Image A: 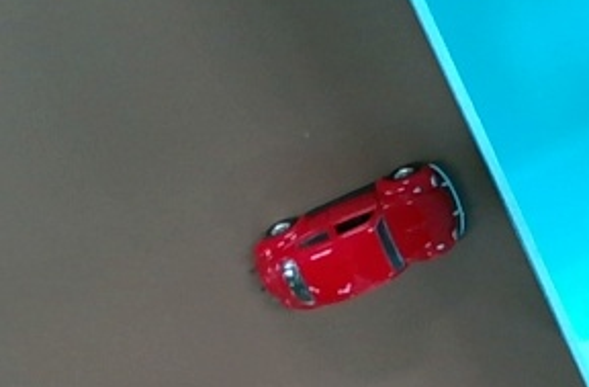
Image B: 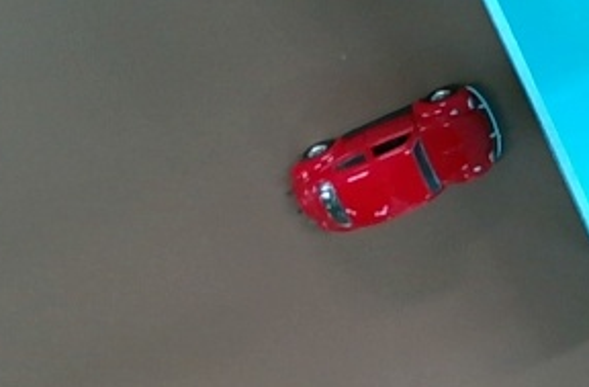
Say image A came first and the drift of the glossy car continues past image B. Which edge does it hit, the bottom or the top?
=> the top
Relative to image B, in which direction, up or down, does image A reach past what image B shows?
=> up
